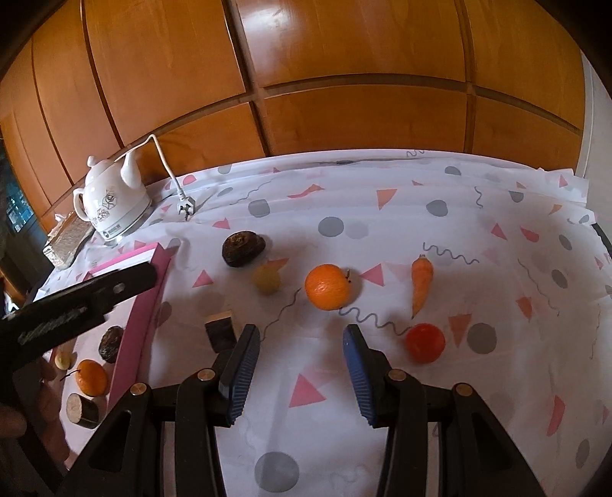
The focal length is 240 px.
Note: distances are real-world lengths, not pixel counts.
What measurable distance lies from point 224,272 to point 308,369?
0.471ft

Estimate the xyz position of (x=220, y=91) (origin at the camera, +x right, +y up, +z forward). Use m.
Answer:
(-0.143, 0.314, 0.318)

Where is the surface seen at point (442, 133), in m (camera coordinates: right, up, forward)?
(0.249, 0.234, 0.308)

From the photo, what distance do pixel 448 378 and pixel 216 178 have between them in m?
0.457

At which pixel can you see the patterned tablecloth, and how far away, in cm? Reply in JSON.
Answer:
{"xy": [383, 214], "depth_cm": 26.6}

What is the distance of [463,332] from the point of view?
155 millimetres

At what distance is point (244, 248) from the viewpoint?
24.3 centimetres

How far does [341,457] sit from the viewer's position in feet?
0.369

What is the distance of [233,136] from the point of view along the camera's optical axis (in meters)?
0.387

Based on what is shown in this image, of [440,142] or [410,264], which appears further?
[440,142]

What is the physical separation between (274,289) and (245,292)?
0.033 meters

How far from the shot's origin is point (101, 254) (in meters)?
0.371

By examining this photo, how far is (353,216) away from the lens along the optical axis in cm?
27.4

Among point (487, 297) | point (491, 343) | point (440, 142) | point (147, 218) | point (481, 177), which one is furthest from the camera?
point (147, 218)

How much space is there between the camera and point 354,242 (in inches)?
9.82

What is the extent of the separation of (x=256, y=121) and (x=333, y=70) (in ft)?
0.548

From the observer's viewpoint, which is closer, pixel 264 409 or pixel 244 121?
pixel 264 409

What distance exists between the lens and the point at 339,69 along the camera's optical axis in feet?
0.890
